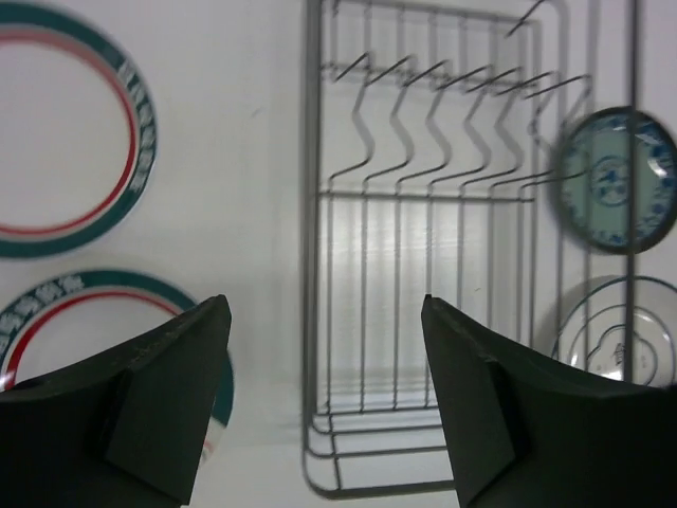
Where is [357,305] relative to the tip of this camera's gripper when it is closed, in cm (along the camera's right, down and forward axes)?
(2.0, 2.8, 22.9)

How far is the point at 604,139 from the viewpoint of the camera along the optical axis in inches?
16.79

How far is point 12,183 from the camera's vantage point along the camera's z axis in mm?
322

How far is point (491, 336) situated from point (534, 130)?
37.5cm

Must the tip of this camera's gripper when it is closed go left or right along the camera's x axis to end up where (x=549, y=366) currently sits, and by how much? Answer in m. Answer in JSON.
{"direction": "right", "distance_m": 0.048}

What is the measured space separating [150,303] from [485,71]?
14.67 inches

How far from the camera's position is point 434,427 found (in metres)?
0.394

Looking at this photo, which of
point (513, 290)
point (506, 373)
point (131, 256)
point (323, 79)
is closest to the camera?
point (506, 373)

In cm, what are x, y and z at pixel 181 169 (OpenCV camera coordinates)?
(-13.5, -7.1, 34.7)

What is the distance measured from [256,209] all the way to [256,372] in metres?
0.142

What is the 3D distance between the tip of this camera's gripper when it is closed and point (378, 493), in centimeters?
21.1

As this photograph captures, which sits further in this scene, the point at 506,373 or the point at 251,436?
the point at 251,436

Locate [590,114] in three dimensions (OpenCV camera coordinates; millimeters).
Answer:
(256, -144, 424)

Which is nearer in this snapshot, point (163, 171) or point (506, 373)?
point (506, 373)

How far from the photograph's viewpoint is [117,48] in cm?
33.5

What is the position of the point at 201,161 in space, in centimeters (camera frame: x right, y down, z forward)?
(-11.9, -7.9, 35.0)

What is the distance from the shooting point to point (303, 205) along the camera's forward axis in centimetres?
36.8

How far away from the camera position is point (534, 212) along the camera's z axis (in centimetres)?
41.3

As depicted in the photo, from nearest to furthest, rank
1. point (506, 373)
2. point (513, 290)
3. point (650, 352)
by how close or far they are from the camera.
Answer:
point (506, 373) → point (513, 290) → point (650, 352)

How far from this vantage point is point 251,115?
0.358m

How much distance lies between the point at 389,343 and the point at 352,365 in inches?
1.56

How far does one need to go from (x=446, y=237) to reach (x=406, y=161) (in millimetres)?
81

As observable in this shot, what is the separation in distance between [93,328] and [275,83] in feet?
0.840

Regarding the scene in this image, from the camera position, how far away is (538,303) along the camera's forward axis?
1.361 ft

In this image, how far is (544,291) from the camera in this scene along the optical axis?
416 mm

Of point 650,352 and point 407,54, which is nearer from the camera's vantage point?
point 407,54

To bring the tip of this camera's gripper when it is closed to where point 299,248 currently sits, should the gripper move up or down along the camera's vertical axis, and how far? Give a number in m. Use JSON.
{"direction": "up", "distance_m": 0.024}
